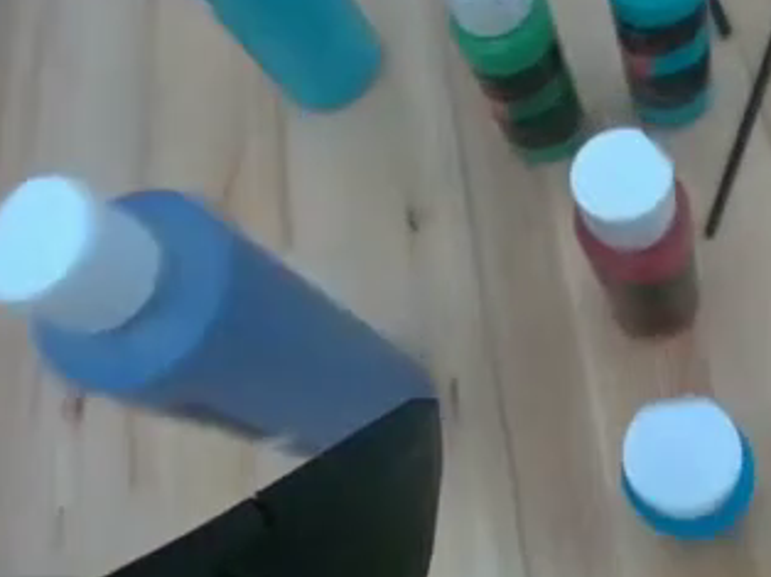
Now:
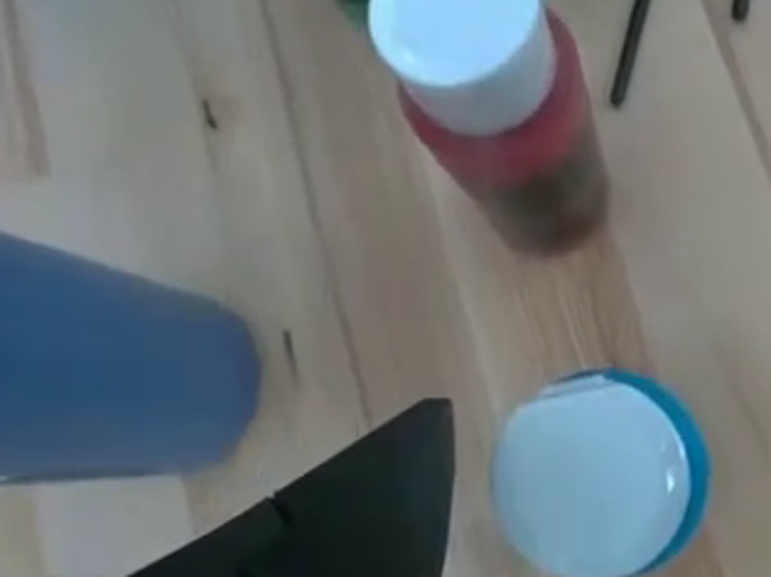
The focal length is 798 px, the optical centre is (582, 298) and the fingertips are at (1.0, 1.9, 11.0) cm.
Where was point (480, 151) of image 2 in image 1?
[621, 262]
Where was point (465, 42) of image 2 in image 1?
[625, 195]
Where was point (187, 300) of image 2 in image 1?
[386, 346]
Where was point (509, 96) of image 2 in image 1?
[646, 229]
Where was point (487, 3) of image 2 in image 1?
[641, 172]
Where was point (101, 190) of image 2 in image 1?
[332, 265]
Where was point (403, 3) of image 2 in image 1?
[591, 169]
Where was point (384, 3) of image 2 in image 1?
[578, 168]
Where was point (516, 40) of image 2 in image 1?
[661, 198]
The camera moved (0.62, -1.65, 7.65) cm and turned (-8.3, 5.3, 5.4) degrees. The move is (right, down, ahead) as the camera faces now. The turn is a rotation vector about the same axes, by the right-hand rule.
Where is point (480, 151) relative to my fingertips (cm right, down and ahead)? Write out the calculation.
Match in image 1: (621, 262)
Lens distortion: small
Without the rotation = (621, 262) rotated by (8.3, -5.3, -5.4) degrees = (538, 145)
Shift in x = 538 − 480 = 58 px
Pixels from centre = 538 − 582 = -44 px
Depth = (focal length × move right − pixels from centre × move ahead) ÷ shift = (798 × 0.62 − (-44) × 7.65) ÷ 58 = (494.76 − (-336.6)) ÷ 58 = 831.36 ÷ 58 = 14.3 cm
Right of the camera = (x − centre x) × depth ÷ focal length = (480 − 582) × 14.3 ÷ 798 = -1.8 cm
Down from the camera = (y − centre y) × depth ÷ focal length = (151 − 298) × 14.3 ÷ 798 = -2.6 cm
Offset = (right, down, depth) − fingertips = (-1.8, -2.6, 14.3) − (1.0, 1.9, 11.0) = (-2.8, -4.5, 3.3) cm
Would the fingertips close on that exact spot? no
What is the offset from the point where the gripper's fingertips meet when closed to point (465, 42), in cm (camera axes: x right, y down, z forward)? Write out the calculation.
Match in image 1: (625, 195)
Lens distortion: small
Without the rotation = (625, 195) rotated by (8.3, -5.3, -5.4) degrees = (536, 74)
Shift in x = 536 − 465 = 71 px
Pixels from centre = 536 − 582 = -46 px
Depth = (focal length × move right − pixels from centre × move ahead) ÷ shift = (798 × 0.62 − (-46) × 7.65) ÷ 71 = (494.76 − (-351.9)) ÷ 71 = 846.66 ÷ 71 = 11.9 cm
Right of the camera = (x − centre x) × depth ÷ focal length = (465 − 582) × 11.9 ÷ 798 = -1.7 cm
Down from the camera = (y − centre y) × depth ÷ focal length = (42 − 298) × 11.9 ÷ 798 = -3.8 cm
Offset = (right, down, depth) − fingertips = (-1.7, -3.8, 11.9) − (1.0, 1.9, 11.0) = (-2.7, -5.7, 0.9) cm
Would the fingertips close on that exact spot? no
